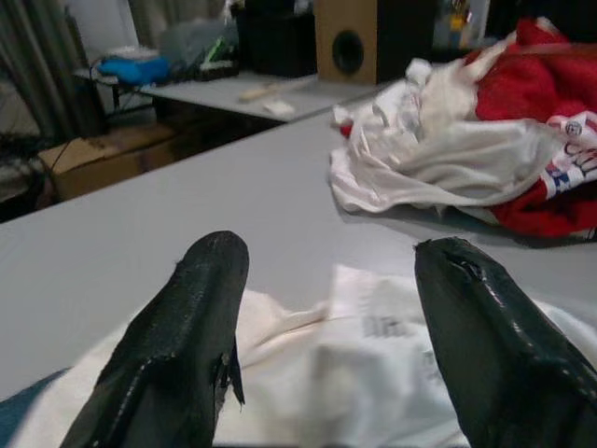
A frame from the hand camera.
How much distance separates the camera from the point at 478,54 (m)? The depth is 0.538m.
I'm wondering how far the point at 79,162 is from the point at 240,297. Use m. ~1.309m
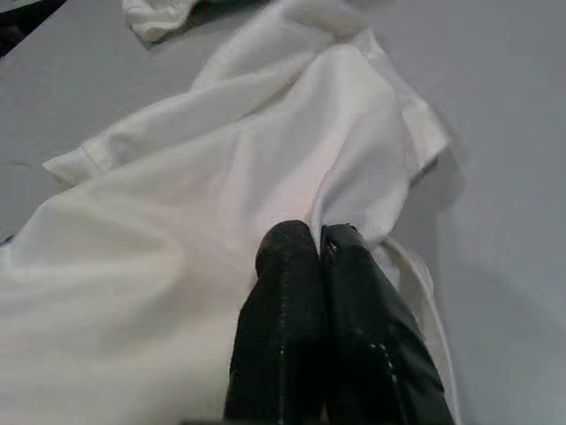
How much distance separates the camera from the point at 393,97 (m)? The depth is 0.160m.
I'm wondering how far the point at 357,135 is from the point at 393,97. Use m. ~0.038m
